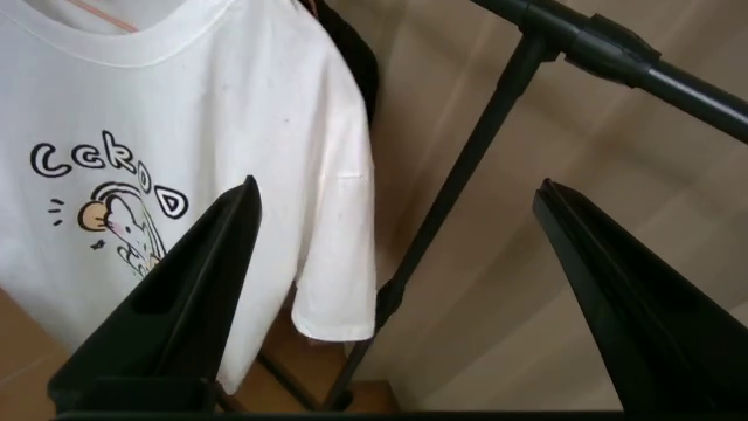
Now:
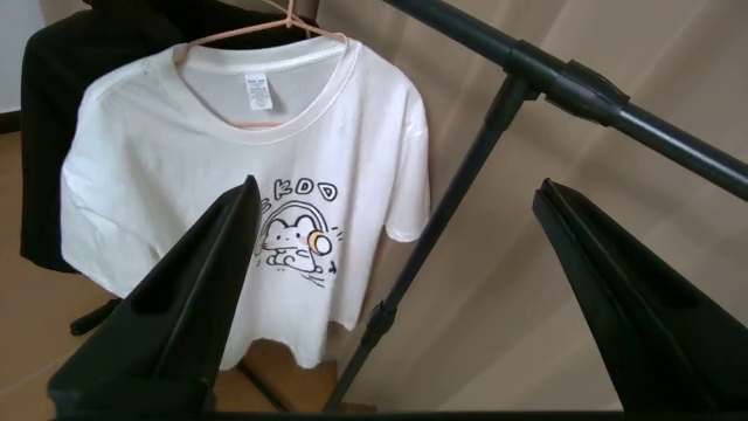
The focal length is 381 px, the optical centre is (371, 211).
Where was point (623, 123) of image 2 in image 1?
[652, 83]
